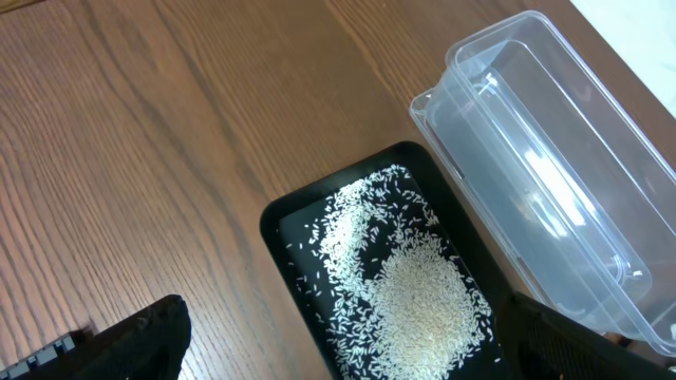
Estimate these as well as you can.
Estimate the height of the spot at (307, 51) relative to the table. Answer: Its height is 0.0 cm.
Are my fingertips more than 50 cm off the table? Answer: no
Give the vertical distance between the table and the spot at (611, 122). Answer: Its height is 8.8 cm.
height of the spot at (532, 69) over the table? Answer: Its height is 6.3 cm.
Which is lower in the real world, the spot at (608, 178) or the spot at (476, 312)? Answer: The spot at (476, 312) is lower.
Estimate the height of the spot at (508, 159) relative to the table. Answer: Its height is 8.3 cm.
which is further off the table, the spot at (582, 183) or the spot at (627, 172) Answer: The spot at (627, 172) is higher.
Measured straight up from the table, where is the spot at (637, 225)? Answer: It's 3.8 cm up.
